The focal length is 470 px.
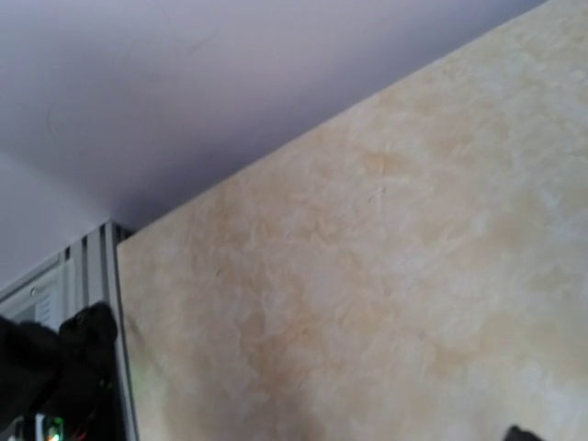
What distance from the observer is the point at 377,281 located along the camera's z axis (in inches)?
14.44

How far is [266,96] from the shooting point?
0.510 meters

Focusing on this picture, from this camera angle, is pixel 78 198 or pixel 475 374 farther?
pixel 78 198

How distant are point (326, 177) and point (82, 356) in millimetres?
296

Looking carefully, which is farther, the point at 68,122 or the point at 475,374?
the point at 68,122

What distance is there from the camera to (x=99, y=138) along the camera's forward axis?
0.479 metres

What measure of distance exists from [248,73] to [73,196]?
0.815 ft

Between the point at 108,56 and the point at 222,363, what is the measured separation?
304 mm

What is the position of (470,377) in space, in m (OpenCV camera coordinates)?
(0.123, 0.106, 0.297)

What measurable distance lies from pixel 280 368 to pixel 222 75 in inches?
11.76

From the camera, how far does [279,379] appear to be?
35.5 centimetres

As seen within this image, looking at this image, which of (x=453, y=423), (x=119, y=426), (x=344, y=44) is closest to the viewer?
(x=453, y=423)

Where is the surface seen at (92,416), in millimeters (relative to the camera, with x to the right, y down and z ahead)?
(-179, 178, 389)

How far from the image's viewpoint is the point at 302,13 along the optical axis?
1.485ft

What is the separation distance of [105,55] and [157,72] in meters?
0.055

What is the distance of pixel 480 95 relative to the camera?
1.396ft

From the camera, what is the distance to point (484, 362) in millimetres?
298

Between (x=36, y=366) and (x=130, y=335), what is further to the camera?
(x=130, y=335)

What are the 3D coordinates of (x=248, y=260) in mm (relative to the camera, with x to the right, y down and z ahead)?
(-38, 37, 434)

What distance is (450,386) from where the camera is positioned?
30.0 cm

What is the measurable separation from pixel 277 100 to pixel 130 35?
0.176 metres

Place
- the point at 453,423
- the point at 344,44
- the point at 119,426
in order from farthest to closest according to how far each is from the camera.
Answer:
the point at 344,44 > the point at 119,426 > the point at 453,423

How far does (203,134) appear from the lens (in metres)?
0.520
